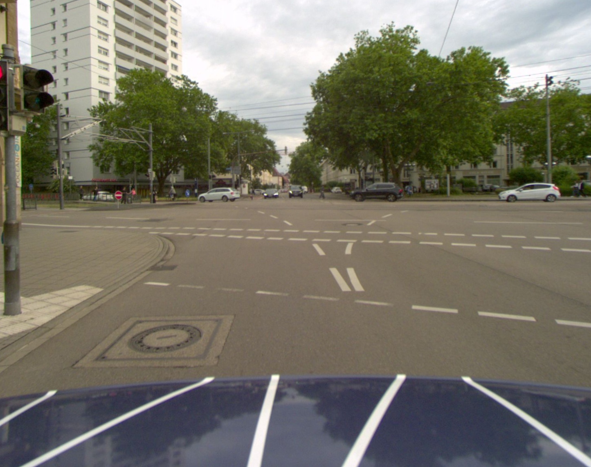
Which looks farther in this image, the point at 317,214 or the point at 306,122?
the point at 306,122

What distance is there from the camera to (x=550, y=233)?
11.8 meters

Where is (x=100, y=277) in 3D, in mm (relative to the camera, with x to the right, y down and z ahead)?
(-3797, 834, 7139)

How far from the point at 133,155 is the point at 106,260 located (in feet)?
166

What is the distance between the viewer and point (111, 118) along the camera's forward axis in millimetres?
54569

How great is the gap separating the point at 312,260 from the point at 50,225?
52.2 ft

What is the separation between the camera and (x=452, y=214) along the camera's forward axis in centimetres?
1815

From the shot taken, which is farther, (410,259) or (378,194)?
(378,194)

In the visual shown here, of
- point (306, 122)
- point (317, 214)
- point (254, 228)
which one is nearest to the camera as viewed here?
point (254, 228)

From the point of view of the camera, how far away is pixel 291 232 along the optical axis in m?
13.2

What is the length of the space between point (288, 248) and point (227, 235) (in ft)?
10.9

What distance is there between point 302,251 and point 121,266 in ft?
14.0

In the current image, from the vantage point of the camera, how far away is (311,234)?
12.6 m

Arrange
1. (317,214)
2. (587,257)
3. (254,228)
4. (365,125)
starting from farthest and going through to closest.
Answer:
1. (365,125)
2. (317,214)
3. (254,228)
4. (587,257)

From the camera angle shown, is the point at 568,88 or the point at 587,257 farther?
the point at 568,88

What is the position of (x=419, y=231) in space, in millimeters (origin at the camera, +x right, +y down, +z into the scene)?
(3993, -113, 12514)

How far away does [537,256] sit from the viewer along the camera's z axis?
27.7ft

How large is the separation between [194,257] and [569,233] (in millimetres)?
11050

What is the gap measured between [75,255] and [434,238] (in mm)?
9661

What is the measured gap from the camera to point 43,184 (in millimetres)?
66246

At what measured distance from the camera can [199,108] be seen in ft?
197

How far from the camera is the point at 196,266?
8291 millimetres

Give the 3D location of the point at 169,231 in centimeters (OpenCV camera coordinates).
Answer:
(-495, -10, 1422)
